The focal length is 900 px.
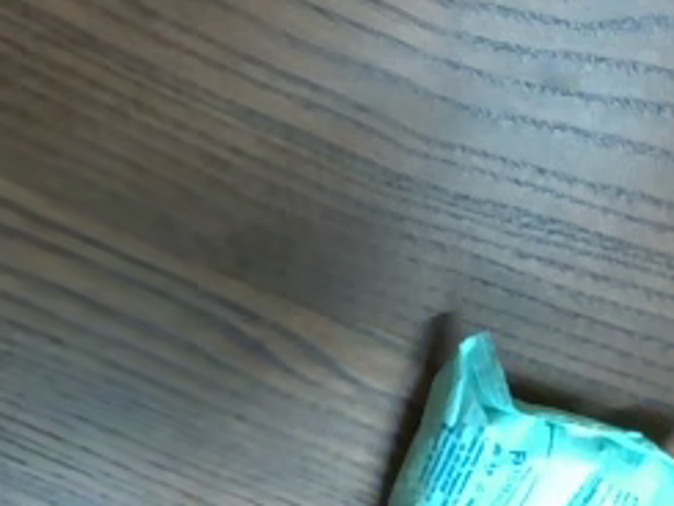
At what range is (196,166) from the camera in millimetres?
218

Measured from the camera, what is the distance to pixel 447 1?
8.31 inches

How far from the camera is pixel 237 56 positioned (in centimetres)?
21.3

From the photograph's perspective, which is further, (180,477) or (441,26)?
(180,477)

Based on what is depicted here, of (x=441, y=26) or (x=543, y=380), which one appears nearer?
(x=441, y=26)

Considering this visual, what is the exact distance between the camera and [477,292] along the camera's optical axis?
228mm

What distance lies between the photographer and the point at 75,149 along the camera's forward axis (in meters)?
0.217

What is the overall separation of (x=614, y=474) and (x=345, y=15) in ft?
0.412

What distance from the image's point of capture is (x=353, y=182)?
0.220m

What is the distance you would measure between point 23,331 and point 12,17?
7.6 cm

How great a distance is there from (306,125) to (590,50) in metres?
0.071

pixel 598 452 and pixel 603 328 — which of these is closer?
pixel 598 452

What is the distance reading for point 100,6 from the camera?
8.24 inches

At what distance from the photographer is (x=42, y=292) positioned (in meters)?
0.224

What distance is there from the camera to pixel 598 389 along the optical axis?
0.771ft

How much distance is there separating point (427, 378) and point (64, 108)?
0.112 meters

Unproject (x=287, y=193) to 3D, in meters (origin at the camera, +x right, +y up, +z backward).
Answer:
(-0.012, 0.014, -0.221)

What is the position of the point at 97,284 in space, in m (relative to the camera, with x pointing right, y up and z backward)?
(-0.059, -0.008, -0.224)

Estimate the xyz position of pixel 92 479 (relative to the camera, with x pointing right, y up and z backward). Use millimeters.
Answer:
(-64, -60, -236)

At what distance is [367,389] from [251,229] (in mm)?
51

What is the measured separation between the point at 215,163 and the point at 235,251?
2.2 cm
